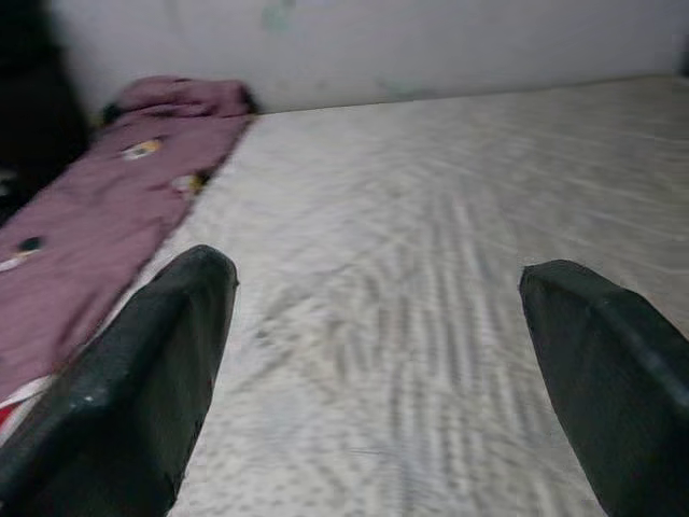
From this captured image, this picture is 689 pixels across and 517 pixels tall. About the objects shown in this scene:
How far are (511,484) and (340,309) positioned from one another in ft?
1.02

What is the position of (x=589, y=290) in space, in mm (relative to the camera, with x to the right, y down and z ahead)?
(45, 7, 80)

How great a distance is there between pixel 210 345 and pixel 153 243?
2.715 feet

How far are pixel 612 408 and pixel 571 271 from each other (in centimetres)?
2.9

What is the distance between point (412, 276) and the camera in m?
0.69

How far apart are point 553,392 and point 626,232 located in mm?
750

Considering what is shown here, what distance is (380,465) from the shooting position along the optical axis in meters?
0.46

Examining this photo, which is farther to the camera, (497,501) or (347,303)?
(347,303)

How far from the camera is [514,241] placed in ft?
2.38

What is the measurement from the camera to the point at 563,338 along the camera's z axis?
86mm

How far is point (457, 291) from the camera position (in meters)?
0.65

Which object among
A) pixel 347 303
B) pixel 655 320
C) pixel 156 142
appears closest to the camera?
pixel 655 320

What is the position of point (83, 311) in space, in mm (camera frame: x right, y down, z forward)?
(-406, 90, 688)

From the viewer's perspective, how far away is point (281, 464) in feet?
1.55

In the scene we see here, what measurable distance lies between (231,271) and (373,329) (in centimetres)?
52.5

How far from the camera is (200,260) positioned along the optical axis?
0.09 metres

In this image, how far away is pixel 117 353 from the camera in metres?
0.06

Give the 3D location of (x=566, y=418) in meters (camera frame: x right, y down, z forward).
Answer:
(0.044, 0.032, 0.086)

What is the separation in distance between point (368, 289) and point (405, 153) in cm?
46.2

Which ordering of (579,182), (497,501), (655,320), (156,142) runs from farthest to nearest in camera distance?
1. (156,142)
2. (579,182)
3. (497,501)
4. (655,320)

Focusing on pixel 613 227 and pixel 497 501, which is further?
pixel 613 227

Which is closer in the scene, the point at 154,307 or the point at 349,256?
the point at 154,307

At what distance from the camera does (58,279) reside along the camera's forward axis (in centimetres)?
76.4
